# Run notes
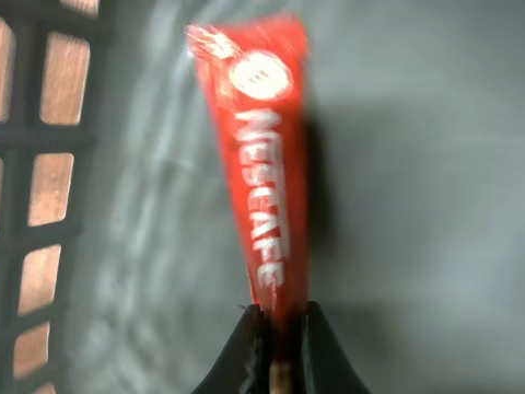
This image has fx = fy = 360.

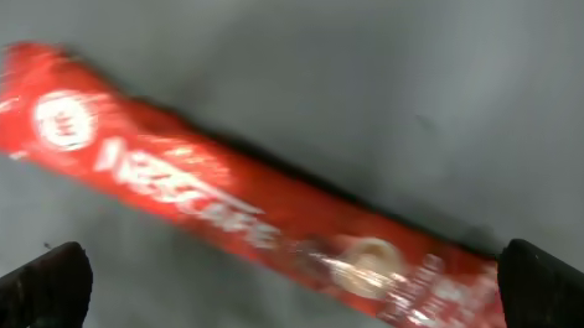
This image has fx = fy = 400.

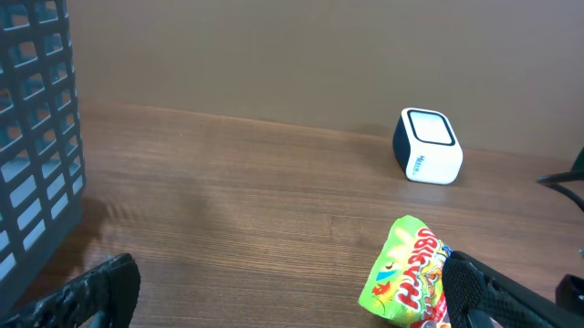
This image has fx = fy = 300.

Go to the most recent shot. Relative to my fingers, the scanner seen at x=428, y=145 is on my right.
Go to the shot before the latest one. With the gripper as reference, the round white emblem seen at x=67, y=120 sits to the left.
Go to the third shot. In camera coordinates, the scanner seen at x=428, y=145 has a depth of 47.4 centimeters.
